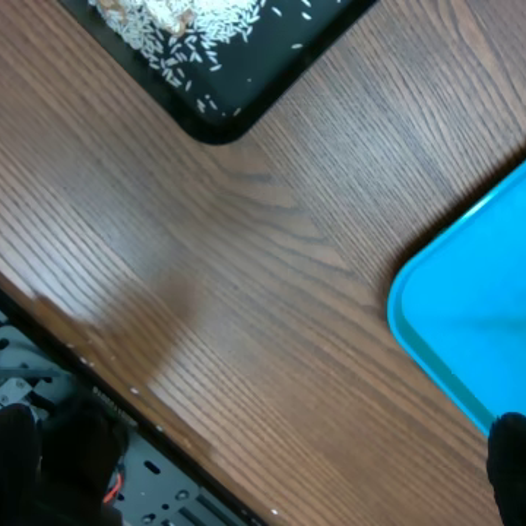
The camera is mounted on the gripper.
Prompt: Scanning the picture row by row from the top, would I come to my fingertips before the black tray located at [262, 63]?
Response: no

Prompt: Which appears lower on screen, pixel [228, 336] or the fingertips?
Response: the fingertips

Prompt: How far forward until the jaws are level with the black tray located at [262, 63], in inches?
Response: 10.1 in

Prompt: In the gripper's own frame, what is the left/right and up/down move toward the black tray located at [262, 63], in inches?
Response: 0.1 in left, 2.1 in up

